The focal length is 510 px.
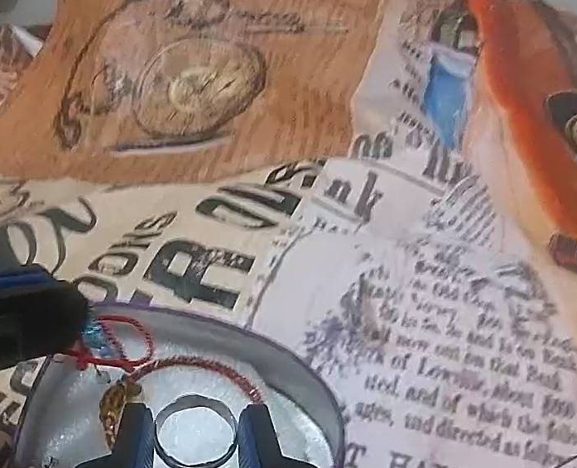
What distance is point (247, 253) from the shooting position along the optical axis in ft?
0.727

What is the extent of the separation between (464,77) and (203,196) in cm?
37.4

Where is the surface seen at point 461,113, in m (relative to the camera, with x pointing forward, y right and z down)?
(0.458, 0.166, -0.115)

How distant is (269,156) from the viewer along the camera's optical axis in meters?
0.393

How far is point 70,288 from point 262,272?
10.6 centimetres

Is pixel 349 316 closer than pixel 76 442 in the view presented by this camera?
No

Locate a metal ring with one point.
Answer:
[196,441]

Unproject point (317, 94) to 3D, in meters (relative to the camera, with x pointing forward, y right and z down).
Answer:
(0.416, 0.027, -0.115)

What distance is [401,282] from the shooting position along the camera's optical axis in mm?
218

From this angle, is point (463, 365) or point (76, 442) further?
point (463, 365)

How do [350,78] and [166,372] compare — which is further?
[350,78]

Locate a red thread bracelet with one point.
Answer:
[128,359]

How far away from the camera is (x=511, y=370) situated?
186mm

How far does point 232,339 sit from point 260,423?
5.7 centimetres

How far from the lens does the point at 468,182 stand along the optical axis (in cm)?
34.3

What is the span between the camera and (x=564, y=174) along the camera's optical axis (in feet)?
1.446

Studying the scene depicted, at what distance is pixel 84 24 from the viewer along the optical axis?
0.507 m

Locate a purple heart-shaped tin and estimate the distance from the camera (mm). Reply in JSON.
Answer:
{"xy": [316, 391], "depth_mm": 148}

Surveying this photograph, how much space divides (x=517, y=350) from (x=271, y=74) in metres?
0.342

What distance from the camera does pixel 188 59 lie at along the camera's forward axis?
48.7cm
